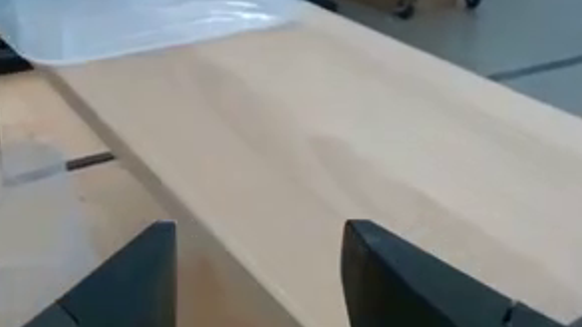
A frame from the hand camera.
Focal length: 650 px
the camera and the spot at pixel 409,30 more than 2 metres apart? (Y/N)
Y.
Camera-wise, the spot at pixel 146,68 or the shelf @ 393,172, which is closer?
The shelf @ 393,172.
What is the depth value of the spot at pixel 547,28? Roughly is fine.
About 3.84 metres.
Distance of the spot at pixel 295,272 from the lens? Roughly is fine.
About 0.20 metres.
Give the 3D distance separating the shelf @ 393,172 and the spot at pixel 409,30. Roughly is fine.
About 3.51 metres.
